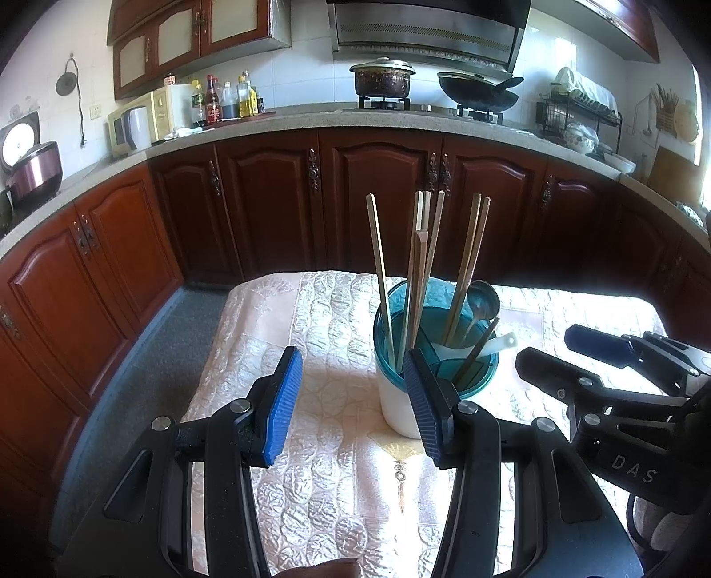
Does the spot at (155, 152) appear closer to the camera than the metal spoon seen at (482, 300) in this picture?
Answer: no
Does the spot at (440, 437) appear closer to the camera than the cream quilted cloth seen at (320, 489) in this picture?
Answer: yes
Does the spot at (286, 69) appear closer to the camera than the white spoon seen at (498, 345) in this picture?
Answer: no
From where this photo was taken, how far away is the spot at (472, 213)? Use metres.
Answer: It's roughly 0.238 m from the lens.
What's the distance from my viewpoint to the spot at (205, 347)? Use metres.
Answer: I'd estimate 1.029 m.
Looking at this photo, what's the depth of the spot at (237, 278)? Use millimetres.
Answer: I'd say 1202 mm.
